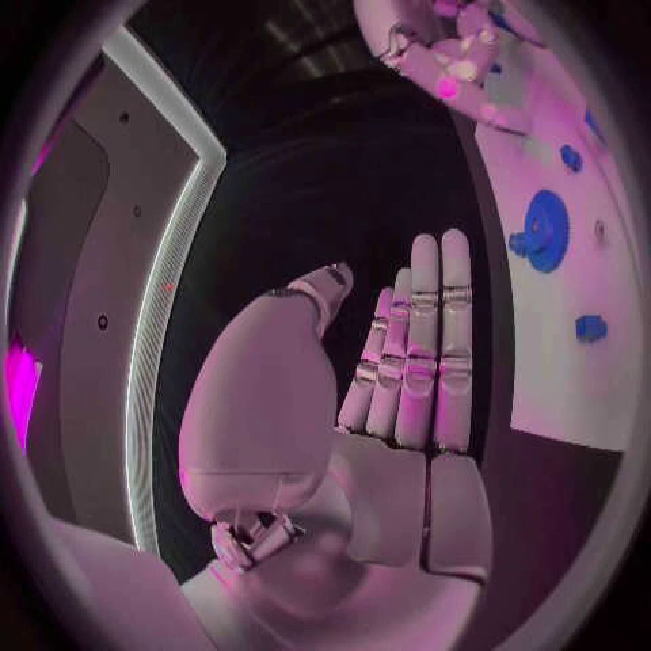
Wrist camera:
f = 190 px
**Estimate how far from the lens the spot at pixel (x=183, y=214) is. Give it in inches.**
Along the camera's viewing axis, the spot at pixel (x=183, y=214) is 24.1 in out.

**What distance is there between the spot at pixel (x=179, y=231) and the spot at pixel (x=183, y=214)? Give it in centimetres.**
The segment joining the spot at pixel (x=179, y=231) and the spot at pixel (x=183, y=214) has a length of 6.5 cm.

